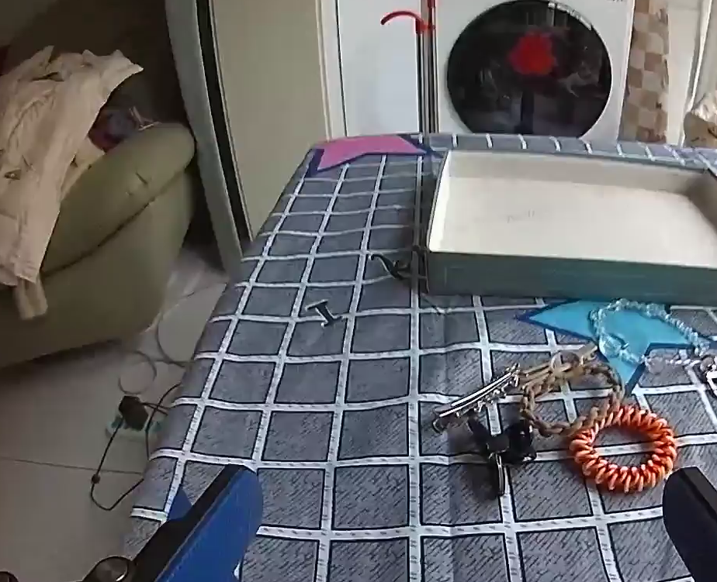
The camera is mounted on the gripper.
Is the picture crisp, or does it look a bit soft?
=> It looks a bit soft, with fine details slightly smeared.
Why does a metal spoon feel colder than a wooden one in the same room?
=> Metal conducts heat away from your hand faster than wood does.
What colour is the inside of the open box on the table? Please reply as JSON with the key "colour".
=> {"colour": "off-white"}
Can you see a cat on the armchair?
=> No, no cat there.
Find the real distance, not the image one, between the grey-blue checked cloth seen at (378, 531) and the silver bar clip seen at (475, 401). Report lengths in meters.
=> Around 0.09 m.
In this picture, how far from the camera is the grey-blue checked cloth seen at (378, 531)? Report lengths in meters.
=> 0.20 m or so.
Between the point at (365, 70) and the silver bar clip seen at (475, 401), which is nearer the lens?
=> The silver bar clip seen at (475, 401) is nearer the lens.
